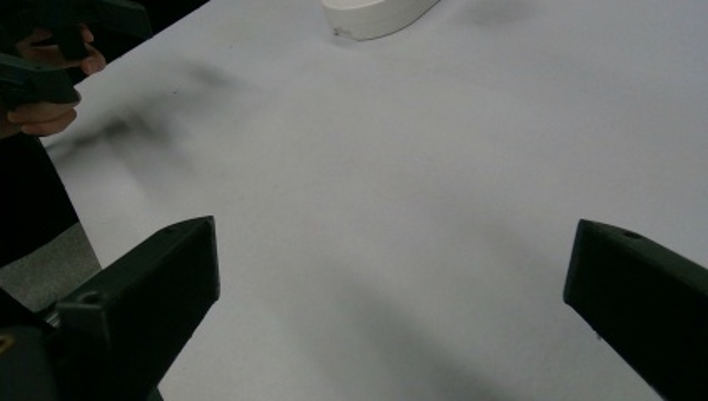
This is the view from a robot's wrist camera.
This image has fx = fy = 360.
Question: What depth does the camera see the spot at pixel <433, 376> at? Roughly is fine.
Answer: Around 6 inches

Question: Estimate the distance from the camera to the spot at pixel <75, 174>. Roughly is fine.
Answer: Around 13 inches

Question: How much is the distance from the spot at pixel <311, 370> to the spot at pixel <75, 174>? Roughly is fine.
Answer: Around 12 inches

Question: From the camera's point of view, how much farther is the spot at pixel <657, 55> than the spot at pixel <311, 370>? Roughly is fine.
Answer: Around 2 inches

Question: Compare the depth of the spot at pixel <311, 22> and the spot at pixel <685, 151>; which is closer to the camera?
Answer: The spot at pixel <685, 151>

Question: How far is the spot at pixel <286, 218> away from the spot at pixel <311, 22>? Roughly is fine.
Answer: Around 10 inches

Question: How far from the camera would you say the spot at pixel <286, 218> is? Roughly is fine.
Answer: Around 9 inches

